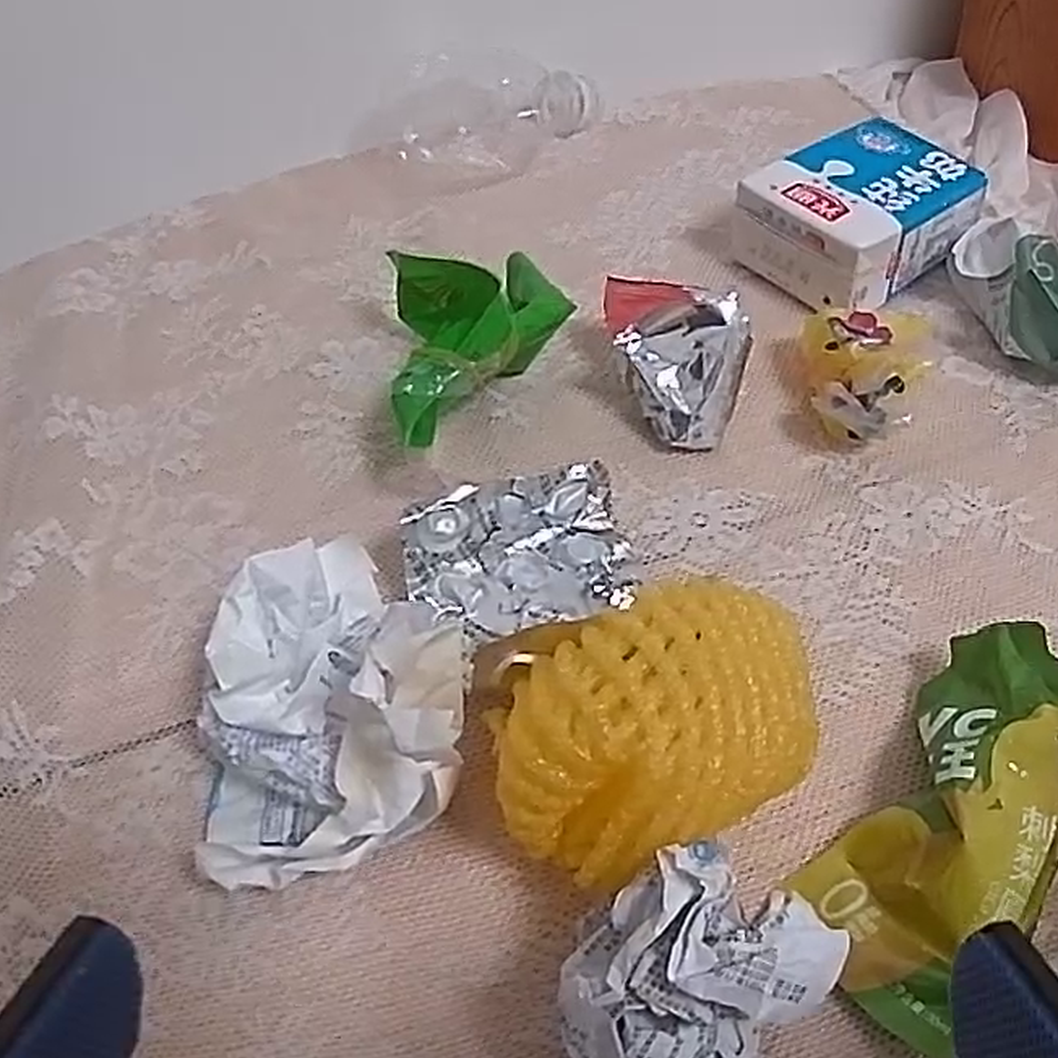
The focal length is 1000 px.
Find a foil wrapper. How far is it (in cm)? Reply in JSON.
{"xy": [502, 559], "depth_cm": 31.3}
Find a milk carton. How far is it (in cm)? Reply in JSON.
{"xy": [854, 215], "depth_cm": 34.7}
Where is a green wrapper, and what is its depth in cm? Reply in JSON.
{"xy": [1008, 727], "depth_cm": 23.8}
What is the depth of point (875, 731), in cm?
27.5
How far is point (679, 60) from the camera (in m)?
0.47
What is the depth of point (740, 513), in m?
0.32
